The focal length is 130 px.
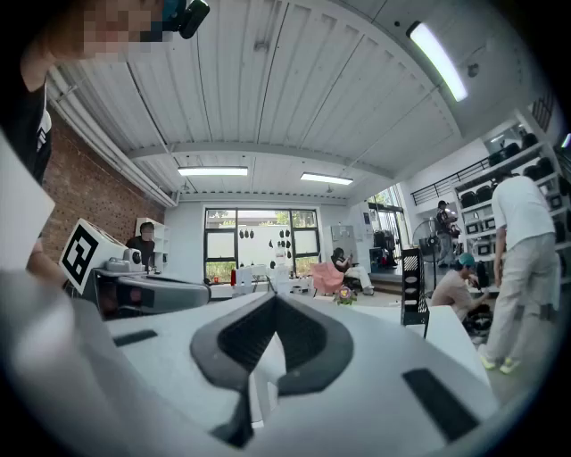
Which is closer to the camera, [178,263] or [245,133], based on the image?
[245,133]

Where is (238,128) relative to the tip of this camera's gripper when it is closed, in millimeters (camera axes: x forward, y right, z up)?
(1526, -559, 1483)

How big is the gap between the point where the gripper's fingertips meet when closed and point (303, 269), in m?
4.283

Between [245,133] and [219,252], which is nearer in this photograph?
[245,133]

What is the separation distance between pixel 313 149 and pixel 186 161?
2.346 metres

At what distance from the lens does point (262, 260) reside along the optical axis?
153.22 inches

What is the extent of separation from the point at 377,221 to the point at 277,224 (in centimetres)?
425.4

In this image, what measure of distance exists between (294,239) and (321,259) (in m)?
1.102

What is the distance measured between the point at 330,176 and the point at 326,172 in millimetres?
563

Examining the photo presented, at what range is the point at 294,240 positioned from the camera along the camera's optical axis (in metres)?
4.228

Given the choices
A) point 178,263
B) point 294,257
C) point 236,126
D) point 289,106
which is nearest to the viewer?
point 289,106

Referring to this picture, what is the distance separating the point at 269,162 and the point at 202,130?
1.344 meters

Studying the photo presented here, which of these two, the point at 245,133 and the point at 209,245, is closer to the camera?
the point at 245,133

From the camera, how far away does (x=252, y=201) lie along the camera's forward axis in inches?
149.85

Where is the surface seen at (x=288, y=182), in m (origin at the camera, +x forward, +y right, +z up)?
(3.313, 0.262, 1.150)

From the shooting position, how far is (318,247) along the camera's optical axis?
14.289 feet

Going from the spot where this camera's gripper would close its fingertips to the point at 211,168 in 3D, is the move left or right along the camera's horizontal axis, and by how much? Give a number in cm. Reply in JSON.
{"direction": "left", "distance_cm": 104.6}

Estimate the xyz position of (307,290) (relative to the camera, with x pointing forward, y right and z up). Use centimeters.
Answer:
(358.2, 82.6, -178.5)

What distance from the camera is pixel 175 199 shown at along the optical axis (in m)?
3.036

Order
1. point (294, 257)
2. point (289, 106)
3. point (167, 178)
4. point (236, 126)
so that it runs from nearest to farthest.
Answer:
point (289, 106)
point (236, 126)
point (167, 178)
point (294, 257)

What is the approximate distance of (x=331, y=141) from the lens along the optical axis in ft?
6.423

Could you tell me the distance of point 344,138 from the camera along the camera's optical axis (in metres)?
1.873

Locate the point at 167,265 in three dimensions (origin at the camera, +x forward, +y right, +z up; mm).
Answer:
(2877, -2903, -989)

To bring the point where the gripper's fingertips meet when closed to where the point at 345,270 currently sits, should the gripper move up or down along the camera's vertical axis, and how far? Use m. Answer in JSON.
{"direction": "down", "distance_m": 1.017}

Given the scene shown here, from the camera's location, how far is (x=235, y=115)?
142.2 centimetres

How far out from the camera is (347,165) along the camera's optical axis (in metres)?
2.345

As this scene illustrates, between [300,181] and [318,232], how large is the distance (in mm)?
1887
